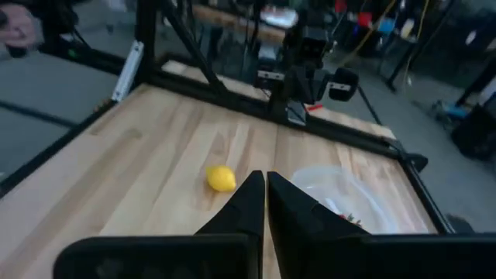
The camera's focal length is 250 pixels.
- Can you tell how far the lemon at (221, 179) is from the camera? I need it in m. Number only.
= 0.423
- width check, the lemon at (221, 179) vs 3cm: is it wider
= Yes
